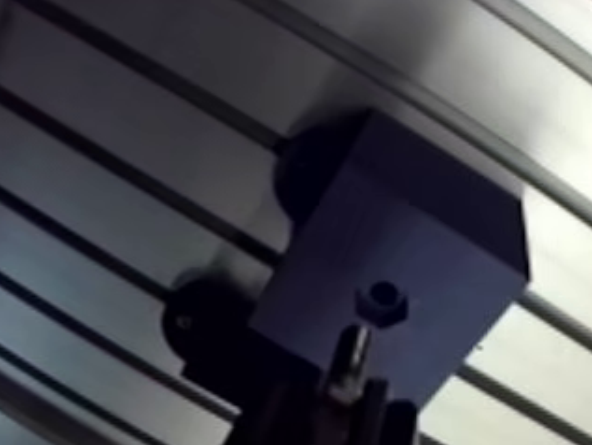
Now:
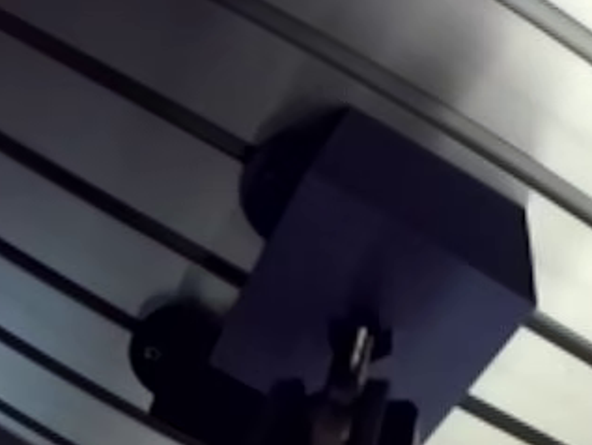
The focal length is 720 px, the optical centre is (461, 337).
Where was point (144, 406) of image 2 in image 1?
[175, 372]
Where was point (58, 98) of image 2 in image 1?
[108, 89]
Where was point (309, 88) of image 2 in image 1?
[337, 90]
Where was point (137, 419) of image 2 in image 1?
[166, 385]
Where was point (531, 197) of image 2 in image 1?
[526, 190]
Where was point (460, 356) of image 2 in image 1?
[464, 321]
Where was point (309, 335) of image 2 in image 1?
[336, 301]
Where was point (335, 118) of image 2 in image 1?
[361, 119]
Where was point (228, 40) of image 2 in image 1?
[267, 45]
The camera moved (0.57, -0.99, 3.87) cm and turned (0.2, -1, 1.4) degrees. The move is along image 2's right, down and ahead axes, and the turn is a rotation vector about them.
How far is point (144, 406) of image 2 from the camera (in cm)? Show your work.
Match in image 1: (175, 372)
Lens distortion: too large to triangulate
Depth by eye ≈ 32.1 cm
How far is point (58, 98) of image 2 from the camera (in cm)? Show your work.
Match in image 1: (108, 89)
Lens distortion: too large to triangulate
Depth by eye ≈ 23.8 cm
